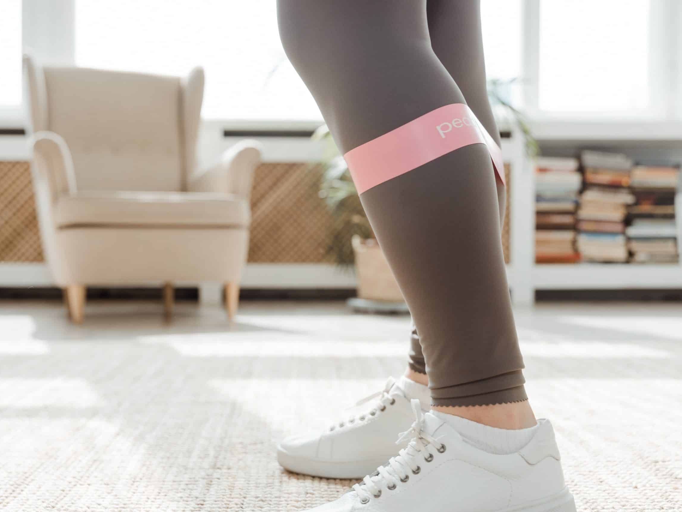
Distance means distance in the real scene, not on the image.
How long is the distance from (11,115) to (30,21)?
19.1 inches

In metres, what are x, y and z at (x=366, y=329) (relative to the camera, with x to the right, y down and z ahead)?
(0.08, 0.22, 1.97)

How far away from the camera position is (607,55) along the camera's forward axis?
11.5 ft

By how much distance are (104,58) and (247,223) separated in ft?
5.93

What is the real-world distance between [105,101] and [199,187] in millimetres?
540

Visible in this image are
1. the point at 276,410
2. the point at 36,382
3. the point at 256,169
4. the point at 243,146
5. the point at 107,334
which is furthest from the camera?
the point at 256,169

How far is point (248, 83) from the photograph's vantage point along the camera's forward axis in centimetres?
339

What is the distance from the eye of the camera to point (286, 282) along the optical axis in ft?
9.88

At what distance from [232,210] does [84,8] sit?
1.95 m

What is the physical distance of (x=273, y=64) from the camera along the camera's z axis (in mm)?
3116

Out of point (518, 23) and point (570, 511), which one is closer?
point (570, 511)

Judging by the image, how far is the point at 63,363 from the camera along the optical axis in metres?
1.27

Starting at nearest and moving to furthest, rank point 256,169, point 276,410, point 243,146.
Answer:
point 276,410
point 243,146
point 256,169

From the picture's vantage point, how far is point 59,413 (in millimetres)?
857

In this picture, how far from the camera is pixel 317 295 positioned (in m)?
3.17

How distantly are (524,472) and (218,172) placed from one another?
1988 millimetres

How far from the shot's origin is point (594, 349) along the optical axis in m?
1.52

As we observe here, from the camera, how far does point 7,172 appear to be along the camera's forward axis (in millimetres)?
2916

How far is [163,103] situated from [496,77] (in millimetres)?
1453

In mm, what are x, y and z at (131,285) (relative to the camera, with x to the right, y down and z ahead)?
(-1010, 142, 3095)

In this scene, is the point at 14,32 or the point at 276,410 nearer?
the point at 276,410

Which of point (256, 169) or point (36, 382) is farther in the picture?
point (256, 169)

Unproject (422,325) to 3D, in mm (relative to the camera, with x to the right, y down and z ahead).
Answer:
(55, 47, 434)
